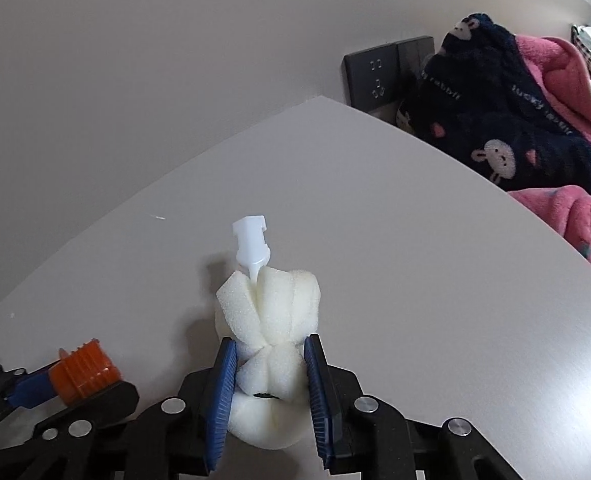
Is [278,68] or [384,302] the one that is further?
[278,68]

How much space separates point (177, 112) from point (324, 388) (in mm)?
264

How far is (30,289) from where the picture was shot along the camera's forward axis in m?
0.226

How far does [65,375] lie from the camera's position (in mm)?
105

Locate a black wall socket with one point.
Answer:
(377, 77)

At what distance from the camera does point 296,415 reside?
3.88 inches

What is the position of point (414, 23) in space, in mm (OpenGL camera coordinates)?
(167, 300, -329)

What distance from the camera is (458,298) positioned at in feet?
0.496

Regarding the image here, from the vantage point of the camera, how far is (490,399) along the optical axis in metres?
0.113

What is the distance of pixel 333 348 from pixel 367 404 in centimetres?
7.4

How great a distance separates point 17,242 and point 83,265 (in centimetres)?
9.0

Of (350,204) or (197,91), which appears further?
(197,91)

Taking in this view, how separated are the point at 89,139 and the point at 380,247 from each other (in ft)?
0.818

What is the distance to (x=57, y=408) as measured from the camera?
0.466 ft

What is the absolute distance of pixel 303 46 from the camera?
0.283m

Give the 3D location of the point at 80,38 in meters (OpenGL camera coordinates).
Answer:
(-0.163, 0.166, -0.163)

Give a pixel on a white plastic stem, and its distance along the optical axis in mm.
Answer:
(251, 242), 158 mm

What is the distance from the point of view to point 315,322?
12.4 centimetres

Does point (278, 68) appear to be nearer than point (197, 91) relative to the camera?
No
